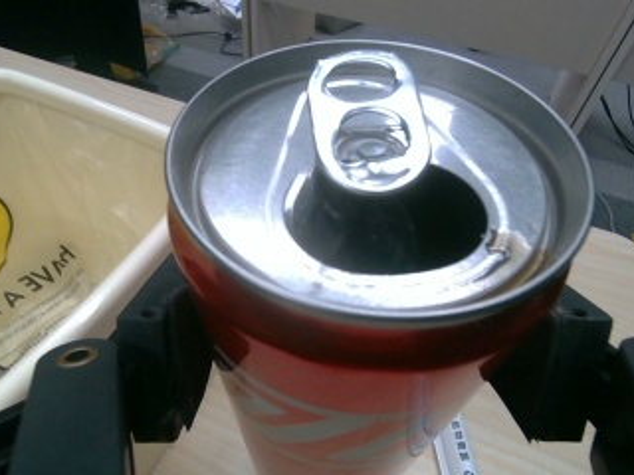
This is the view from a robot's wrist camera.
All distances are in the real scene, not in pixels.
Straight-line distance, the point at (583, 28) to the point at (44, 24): 158 centimeters.
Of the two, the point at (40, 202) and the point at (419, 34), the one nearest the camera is the point at (40, 202).
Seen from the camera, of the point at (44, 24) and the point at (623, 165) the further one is the point at (623, 165).
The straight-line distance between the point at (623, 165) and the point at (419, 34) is 85 centimeters.
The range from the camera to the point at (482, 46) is 140 centimeters.
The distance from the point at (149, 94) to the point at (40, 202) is 27 centimeters.
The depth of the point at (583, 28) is 125 centimeters.
